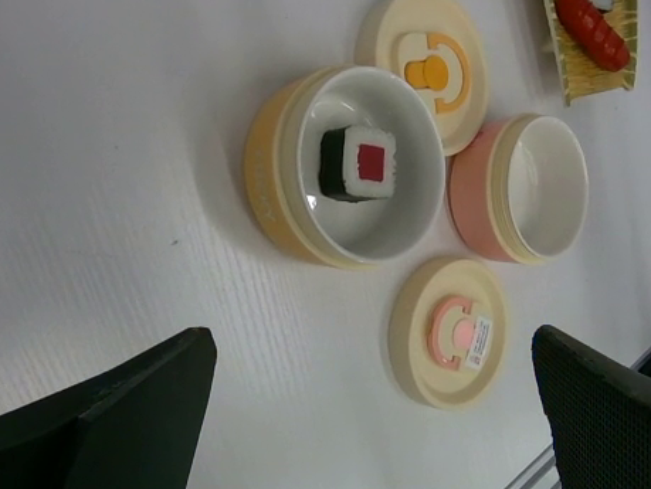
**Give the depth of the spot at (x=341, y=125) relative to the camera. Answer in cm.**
Roughly 34.4 cm from the viewpoint.

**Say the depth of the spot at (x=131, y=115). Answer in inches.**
Depth: 11.1 in.

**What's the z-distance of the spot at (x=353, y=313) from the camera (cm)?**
Around 36.8 cm.

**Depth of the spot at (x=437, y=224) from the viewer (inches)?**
About 16.4 in.

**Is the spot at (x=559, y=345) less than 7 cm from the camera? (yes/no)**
No.

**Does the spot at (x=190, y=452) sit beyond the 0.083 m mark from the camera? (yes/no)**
Yes.

